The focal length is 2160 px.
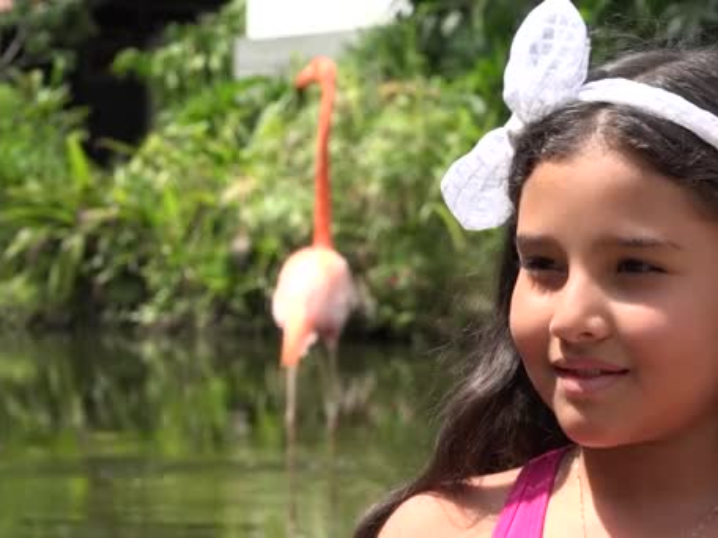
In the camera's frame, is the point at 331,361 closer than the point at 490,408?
No

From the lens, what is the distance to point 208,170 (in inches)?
576

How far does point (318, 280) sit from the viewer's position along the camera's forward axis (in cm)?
798

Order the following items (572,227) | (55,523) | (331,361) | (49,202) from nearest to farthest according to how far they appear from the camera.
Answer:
(572,227)
(55,523)
(331,361)
(49,202)

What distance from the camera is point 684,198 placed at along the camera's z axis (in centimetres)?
198

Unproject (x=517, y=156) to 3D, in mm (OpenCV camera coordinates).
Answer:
(154, -110, 2101)

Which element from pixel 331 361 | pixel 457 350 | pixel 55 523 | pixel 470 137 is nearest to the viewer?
pixel 457 350

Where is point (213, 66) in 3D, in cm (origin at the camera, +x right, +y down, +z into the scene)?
(-121, -169, 1796)

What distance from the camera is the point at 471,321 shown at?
2.47m

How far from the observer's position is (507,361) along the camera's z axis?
225cm

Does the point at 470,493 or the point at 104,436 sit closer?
the point at 470,493

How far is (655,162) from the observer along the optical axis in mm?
1982

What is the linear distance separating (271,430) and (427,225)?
366 cm

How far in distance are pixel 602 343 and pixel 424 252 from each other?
10382 mm

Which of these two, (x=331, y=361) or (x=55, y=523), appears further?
(x=331, y=361)

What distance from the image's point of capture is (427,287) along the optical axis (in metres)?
12.1

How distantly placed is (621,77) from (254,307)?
11607 millimetres

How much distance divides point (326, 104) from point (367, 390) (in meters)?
2.04

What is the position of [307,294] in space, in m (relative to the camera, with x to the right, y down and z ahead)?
(-0.19, 0.10, 7.97)

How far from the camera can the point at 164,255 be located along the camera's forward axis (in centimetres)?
1418

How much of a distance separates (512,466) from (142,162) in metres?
13.3

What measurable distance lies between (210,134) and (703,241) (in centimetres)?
1410

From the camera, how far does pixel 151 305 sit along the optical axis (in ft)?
46.6
